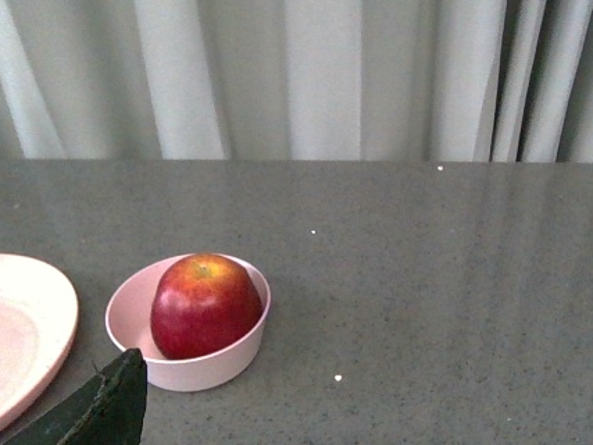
Point (397, 157) is at a depth of 73 cm.
As far as I can tell, the apple located at (204, 306) is 38 cm from the camera.
The bowl located at (193, 367) sits 37 cm from the camera.
Measured point to point, the apple located at (204, 306) and the bowl located at (193, 367) are 4 cm apart.
Looking through the camera, point (432, 291) is about 49 cm away.
Going straight from point (511, 53) to point (397, 157) covers 19 cm.
Seen from the camera, point (349, 309) lies at a depth of 47 cm.
